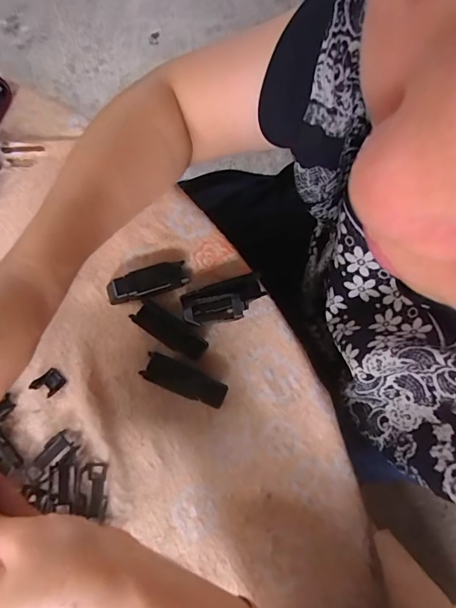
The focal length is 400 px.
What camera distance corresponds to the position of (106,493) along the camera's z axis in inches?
11.66

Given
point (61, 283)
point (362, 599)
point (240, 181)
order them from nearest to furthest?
point (61, 283), point (362, 599), point (240, 181)

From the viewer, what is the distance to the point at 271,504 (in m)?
0.296

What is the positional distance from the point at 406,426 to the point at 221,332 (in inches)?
6.11

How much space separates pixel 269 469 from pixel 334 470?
0.159ft

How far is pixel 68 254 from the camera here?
25.5 cm

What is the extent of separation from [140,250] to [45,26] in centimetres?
131.7

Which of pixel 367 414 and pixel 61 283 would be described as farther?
pixel 367 414

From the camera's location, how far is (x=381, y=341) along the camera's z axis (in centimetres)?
28.2

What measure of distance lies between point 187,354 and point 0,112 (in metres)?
0.294

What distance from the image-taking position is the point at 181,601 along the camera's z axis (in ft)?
0.679

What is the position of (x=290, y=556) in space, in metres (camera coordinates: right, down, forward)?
(0.044, 0.180, 0.286)

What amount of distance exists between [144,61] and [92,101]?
252mm

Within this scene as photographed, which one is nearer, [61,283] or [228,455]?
[61,283]

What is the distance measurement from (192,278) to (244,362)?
8.3 cm

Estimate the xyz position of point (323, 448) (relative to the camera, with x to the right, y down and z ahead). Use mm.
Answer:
(72, 109, 303)

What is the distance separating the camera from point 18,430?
312 mm

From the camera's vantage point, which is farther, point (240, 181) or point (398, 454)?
point (240, 181)

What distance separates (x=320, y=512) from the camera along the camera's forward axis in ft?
0.970

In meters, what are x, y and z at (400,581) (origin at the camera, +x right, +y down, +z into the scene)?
(0.384, 0.618, 0.899)

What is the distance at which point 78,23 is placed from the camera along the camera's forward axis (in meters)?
1.268

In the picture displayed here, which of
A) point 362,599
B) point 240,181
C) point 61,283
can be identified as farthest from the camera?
point 240,181

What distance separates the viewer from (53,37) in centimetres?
123.9
